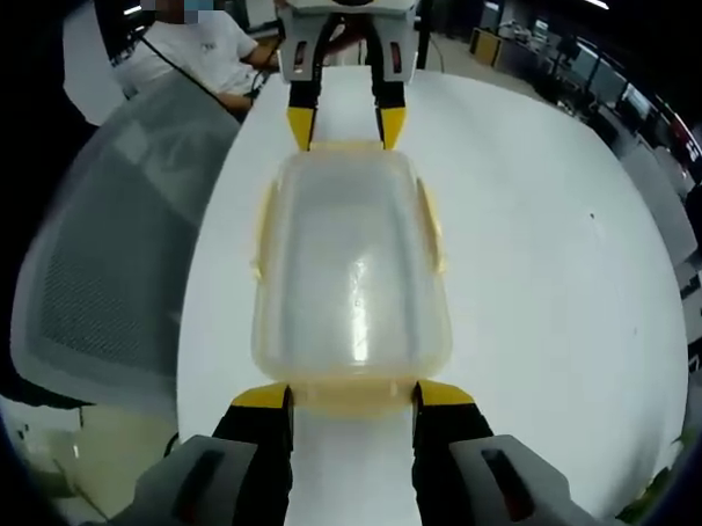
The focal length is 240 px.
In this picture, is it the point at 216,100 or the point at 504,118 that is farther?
the point at 504,118

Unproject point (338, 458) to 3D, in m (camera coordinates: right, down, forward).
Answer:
(-0.009, 0.153, 0.148)

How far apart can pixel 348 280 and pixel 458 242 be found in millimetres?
130

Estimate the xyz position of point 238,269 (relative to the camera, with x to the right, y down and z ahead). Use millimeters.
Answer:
(-112, 6, 225)

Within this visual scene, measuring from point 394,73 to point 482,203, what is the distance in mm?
186

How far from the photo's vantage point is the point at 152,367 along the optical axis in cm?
15.6

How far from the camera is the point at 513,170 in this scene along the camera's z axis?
29.9cm

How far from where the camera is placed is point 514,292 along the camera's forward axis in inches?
8.30

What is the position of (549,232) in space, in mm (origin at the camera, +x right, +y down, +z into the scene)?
(266, -43, 248)

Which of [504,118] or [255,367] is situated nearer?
[255,367]

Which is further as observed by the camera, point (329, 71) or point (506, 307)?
point (329, 71)

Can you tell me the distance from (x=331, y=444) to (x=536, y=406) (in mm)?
195

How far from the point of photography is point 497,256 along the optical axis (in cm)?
23.0

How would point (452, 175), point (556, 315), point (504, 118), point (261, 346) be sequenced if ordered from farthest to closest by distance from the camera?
point (504, 118), point (452, 175), point (556, 315), point (261, 346)

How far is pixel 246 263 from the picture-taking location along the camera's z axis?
228 mm

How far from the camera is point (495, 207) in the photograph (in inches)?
10.27

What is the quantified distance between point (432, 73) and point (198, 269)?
681 mm

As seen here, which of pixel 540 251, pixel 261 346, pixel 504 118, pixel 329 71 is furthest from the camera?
pixel 329 71

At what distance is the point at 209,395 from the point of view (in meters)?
0.17

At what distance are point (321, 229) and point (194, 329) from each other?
156 mm

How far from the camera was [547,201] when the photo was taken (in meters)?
0.27

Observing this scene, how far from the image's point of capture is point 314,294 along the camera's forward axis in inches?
6.98

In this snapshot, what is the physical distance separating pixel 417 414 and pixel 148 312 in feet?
0.82
